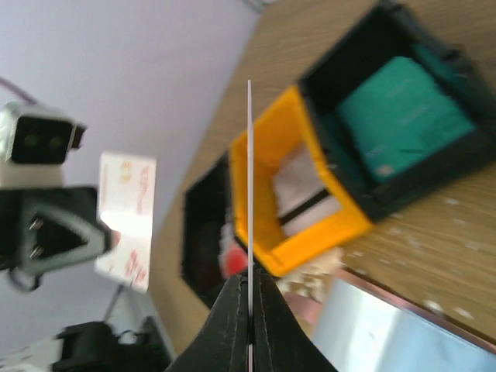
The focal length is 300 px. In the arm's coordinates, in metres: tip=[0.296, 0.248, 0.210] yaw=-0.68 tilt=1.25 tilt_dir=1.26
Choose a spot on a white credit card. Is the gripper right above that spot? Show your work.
White credit card: at (126, 195)
Where the gripper would land: (463, 348)
Error right in the image ≈ -0.106 m
Error up in the image ≈ 0.083 m
Image right, in the arm's axes = (cos(yaw), sin(yaw)) = (cos(-0.68), sin(-0.68)) = (0.778, -0.629)
Image up, in the arm's axes = (-sin(yaw), cos(yaw)) = (0.629, 0.778)
Move = error right * image right + error up * image up = -0.106 * (0.778, -0.629) + 0.083 * (0.629, 0.778) = (-0.030, 0.131) m
Target = tip + move = (0.296, 0.248) + (-0.030, 0.131) = (0.266, 0.379) m
Distance to move = sqrt((-0.030)^2 + 0.131^2) = 0.134 m
Lined up (within 0.02 m)? 0.134 >= 0.02, so no
